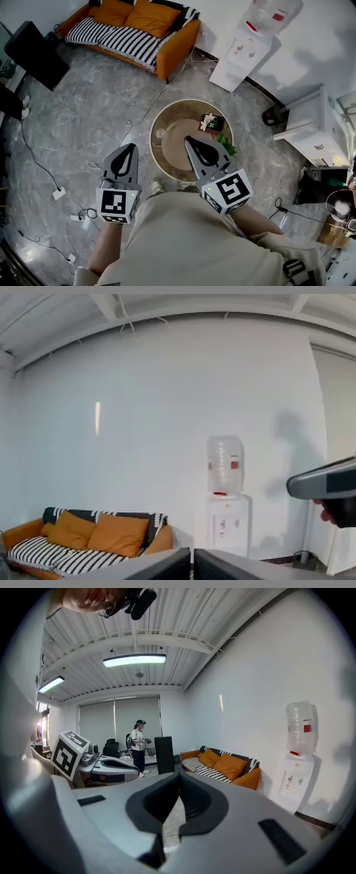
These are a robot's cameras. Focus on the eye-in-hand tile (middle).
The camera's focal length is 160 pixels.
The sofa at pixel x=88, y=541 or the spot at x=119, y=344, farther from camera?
the spot at x=119, y=344

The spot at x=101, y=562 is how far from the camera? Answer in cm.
98.1 centimeters

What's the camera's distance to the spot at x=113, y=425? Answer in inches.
65.6 inches

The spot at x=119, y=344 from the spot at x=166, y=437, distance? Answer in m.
1.287 meters

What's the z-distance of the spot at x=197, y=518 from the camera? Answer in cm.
139.6 centimeters

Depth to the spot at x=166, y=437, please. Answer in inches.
61.2 inches

